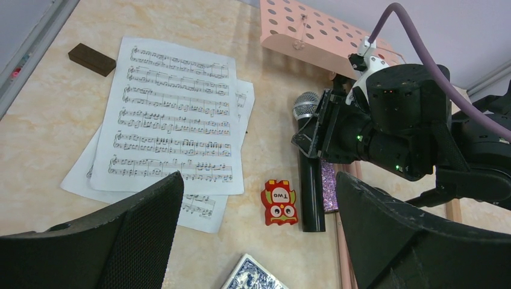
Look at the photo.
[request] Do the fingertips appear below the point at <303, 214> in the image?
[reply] no
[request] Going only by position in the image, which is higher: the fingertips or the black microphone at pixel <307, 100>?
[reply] the black microphone at pixel <307, 100>
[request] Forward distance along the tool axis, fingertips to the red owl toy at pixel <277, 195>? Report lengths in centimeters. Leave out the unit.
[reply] 12.2
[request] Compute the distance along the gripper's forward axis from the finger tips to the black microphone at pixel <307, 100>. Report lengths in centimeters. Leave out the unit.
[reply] 31.0
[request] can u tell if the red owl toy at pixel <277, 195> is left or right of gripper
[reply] right
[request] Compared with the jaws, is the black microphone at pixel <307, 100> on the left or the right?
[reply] right
